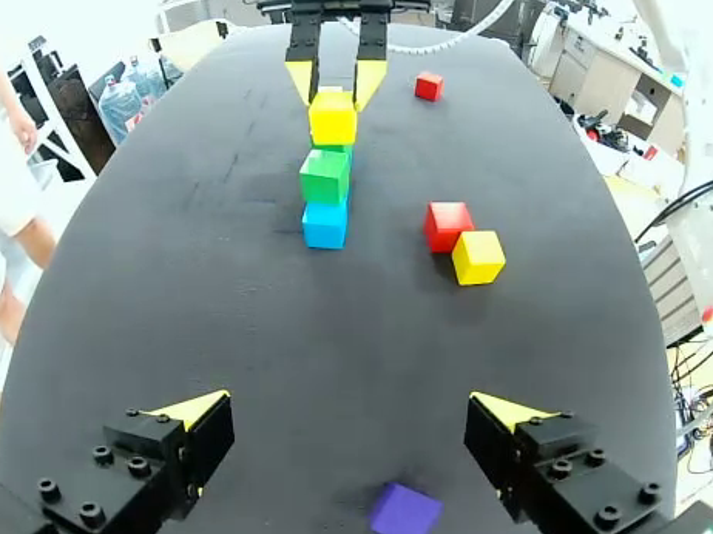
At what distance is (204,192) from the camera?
0.30 meters

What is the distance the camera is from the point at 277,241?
0.27m

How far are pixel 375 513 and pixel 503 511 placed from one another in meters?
0.09

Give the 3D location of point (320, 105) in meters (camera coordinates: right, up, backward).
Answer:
(-0.025, 0.113, -0.207)

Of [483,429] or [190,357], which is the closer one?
[483,429]

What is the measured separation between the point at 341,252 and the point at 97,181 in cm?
35.2

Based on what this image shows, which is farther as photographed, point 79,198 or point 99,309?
point 79,198

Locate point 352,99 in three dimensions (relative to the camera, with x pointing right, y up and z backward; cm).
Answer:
(-0.2, 12.3, -21.6)

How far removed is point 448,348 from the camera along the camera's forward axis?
0.718 feet

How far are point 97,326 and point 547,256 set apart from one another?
16.21 inches

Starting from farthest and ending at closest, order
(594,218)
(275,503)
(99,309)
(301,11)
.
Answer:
(594,218), (99,309), (301,11), (275,503)

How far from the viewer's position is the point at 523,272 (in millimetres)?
254

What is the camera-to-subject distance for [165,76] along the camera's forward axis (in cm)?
133.3

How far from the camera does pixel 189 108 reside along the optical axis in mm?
401

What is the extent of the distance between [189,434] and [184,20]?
11.463ft

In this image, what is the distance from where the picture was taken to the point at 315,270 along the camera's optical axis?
0.827ft

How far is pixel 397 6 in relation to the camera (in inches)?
7.73

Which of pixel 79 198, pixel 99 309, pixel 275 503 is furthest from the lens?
pixel 79 198

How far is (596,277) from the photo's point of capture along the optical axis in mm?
253

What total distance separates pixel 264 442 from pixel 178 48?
179.4cm

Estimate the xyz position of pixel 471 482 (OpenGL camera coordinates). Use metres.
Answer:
(0.075, -0.138, -0.167)

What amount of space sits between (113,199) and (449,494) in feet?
1.43

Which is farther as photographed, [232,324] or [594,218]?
[594,218]
